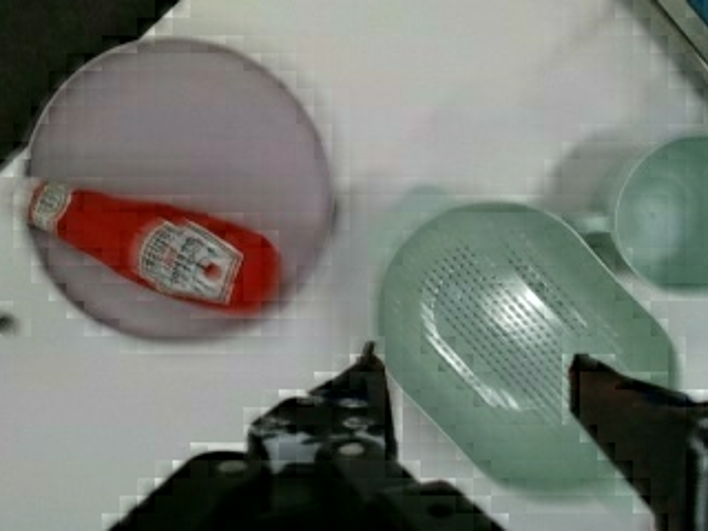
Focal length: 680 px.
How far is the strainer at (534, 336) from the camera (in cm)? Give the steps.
Real span: about 18.3 cm
Edge pixels: (441, 426), (605, 268)
Span in pixels = sqrt((605 - 441)^2 + (426 - 268)^2) = 228 px
Depth = focal length * real span / span in pixels = 680 * 18.3 / 228 = 54.6 cm
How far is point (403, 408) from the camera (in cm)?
59.0
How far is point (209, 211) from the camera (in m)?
0.56
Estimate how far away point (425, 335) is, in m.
0.56
